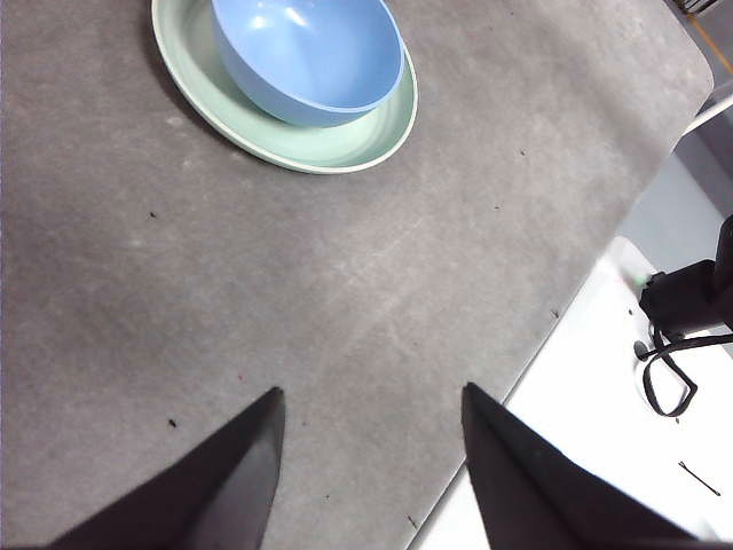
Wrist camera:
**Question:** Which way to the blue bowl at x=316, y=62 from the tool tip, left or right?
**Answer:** left

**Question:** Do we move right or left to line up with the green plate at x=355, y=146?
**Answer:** left

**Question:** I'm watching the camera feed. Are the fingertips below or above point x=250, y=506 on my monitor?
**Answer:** above

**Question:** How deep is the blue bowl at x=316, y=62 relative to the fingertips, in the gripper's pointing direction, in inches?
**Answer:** 13.3

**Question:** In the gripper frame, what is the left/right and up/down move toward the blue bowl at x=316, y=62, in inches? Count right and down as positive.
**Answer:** [-1.9, -3.3]

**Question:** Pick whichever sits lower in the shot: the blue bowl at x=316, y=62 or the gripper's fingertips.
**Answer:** the gripper's fingertips

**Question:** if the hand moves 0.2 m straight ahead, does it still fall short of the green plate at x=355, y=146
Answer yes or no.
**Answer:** yes

